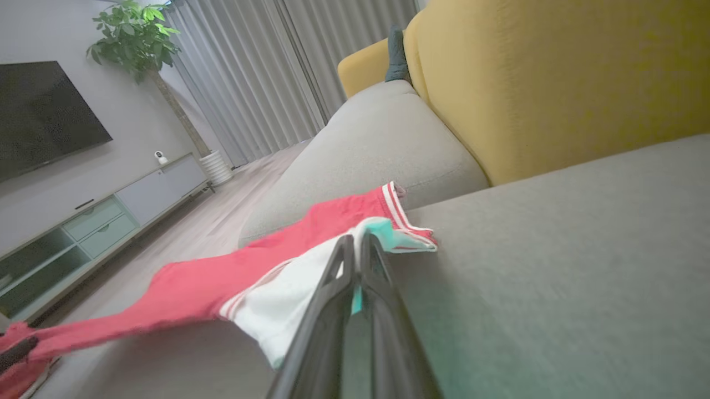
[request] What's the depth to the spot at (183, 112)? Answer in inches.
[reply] 122.4
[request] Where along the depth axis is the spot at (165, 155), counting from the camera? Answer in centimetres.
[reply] 301.7
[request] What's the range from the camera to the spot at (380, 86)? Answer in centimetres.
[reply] 224.3
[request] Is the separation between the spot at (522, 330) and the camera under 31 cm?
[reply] Yes.
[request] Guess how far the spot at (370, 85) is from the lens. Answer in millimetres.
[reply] 2530
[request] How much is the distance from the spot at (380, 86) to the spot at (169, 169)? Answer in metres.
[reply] 2.119
